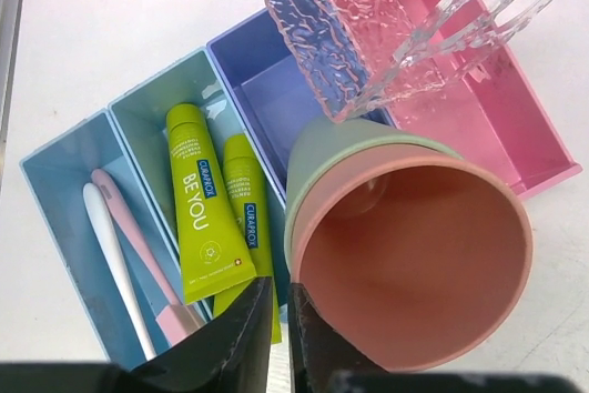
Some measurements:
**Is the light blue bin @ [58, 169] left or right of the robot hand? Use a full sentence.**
The side of the gripper that the light blue bin @ [58, 169] is on is the left.

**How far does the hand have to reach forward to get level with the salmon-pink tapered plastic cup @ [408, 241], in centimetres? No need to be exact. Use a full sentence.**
Looking down the gripper's axis, the fingertips are behind the salmon-pink tapered plastic cup @ [408, 241] by 6 centimetres.

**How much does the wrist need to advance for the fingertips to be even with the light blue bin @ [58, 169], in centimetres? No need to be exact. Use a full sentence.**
The forward offset of the light blue bin @ [58, 169] from the gripper's fingertips along the tool axis is 15 centimetres.

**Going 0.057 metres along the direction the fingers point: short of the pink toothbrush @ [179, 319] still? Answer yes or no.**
No.

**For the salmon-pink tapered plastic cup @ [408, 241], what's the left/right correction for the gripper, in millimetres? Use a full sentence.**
For the fingers to line up with the salmon-pink tapered plastic cup @ [408, 241], the hand should shift 62 millimetres right.

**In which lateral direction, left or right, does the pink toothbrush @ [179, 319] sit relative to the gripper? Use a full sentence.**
To bring the tool in line with the pink toothbrush @ [179, 319], nudge it left.

